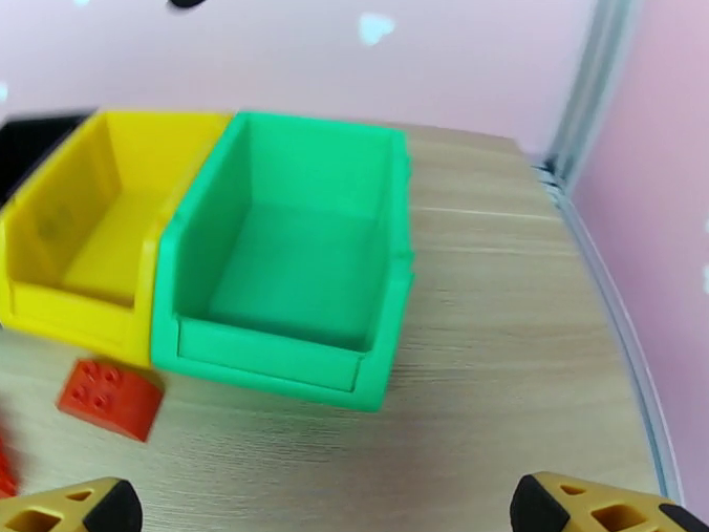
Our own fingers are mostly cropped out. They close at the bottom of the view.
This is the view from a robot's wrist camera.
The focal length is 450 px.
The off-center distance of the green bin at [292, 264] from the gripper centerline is 2 centimeters to the left.
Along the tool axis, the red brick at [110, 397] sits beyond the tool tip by 11 centimeters.
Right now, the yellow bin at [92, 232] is 30 centimeters from the gripper tips.
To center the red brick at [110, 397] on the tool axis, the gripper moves 12 centimeters to the left and 7 centimeters down.
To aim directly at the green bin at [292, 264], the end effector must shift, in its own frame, down.
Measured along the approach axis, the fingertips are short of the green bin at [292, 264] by 22 centimeters.
